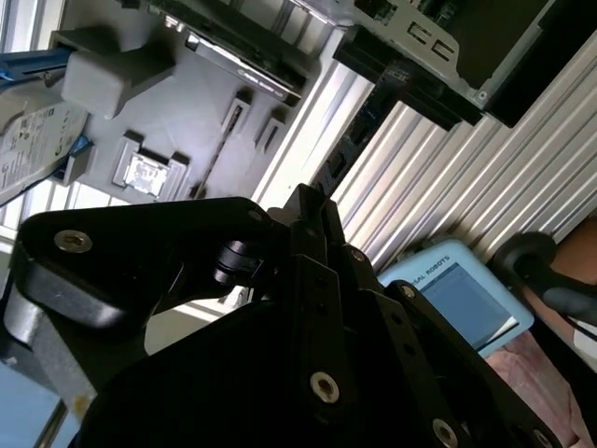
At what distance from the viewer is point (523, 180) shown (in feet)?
1.34

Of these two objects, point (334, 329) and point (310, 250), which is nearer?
point (334, 329)

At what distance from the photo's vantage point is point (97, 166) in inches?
14.36

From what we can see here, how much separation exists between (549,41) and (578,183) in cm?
30.9

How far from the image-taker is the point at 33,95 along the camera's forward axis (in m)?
0.24

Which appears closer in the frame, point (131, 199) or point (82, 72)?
point (82, 72)

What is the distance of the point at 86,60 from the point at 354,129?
0.15 meters

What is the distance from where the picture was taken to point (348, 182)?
396 millimetres

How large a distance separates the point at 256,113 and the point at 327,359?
313mm

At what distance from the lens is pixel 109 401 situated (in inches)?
2.11

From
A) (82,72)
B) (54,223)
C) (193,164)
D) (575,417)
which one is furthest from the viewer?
(575,417)

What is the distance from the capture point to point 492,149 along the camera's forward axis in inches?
15.22

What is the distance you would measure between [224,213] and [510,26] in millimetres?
201

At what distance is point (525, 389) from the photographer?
25.81 inches

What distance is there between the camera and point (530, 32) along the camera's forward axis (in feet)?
0.60

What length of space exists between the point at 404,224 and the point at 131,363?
39.3 centimetres

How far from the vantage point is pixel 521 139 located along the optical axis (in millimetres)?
382

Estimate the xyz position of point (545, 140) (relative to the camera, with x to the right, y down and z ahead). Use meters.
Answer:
(0.263, -0.088, 0.388)

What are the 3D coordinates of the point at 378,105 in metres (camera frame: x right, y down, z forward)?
(0.030, -0.044, 0.138)

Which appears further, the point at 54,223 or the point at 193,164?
the point at 193,164

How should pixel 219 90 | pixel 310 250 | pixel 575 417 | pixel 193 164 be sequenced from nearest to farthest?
pixel 310 250 < pixel 219 90 < pixel 193 164 < pixel 575 417

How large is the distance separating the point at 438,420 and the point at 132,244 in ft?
0.22

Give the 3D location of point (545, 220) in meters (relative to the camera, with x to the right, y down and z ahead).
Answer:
(0.298, -0.003, 0.440)
